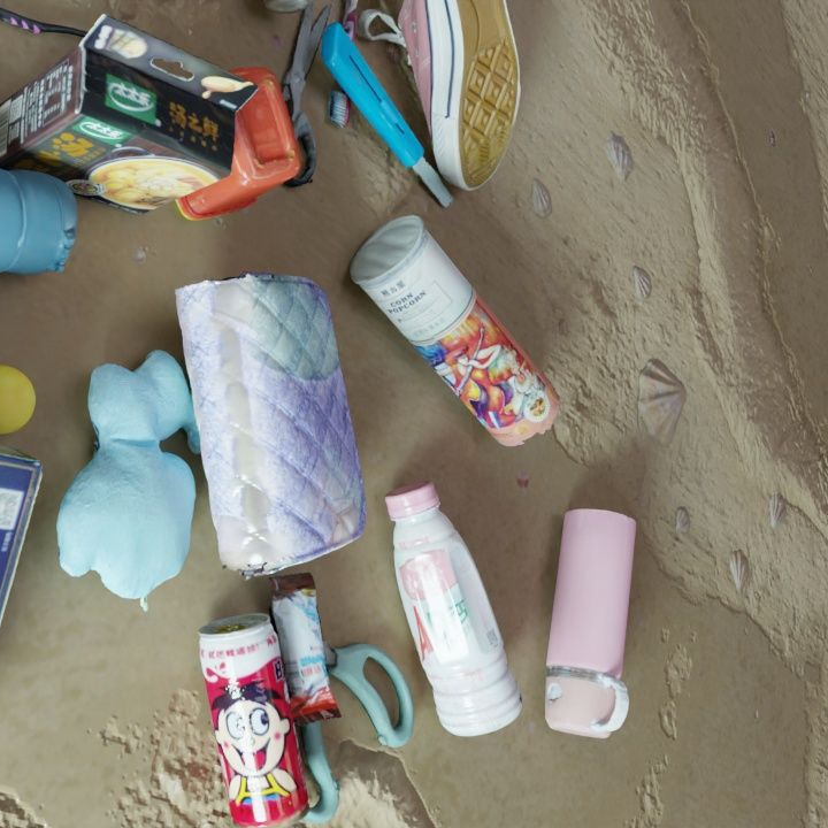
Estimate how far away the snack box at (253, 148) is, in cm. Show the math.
Edge pixels: (264, 67), (199, 220)
Physical size across the line of sight ≈ 11.4 cm
Size in pixels = √((264 - 199)² + (220 - 67)²) = 166 px
Focal length ≈ 1060 px
Depth = focal length · physical size / size in pixels = 1060 · 11.4 / 166 = 72.8 cm
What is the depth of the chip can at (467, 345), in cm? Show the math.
Edge pixels: (372, 233), (532, 438)
Physical size across the line of sight ≈ 21.6 cm
Size in pixels = √((532 - 372)² + (438 - 233)²) = 260 px
Depth = focal length · physical size / size in pixels = 1060 · 21.6 / 260 = 88.1 cm
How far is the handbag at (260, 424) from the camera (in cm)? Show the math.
Edge pixels: (248, 274), (298, 565)
Physical size across the line of sight ≈ 20.1 cm
Size in pixels = √((298 - 248)² + (565 - 274)²) = 295 px
Depth = focal length · physical size / size in pixels = 1060 · 20.1 / 295 = 72.2 cm
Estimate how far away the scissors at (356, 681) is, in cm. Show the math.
Edge pixels: (294, 592), (328, 821)
Physical size across the line of sight ≈ 17.3 cm
Size in pixels = √((328 - 294)² + (821 - 592)²) = 232 px
Depth = focal length · physical size / size in pixels = 1060 · 17.3 / 232 = 79.0 cm
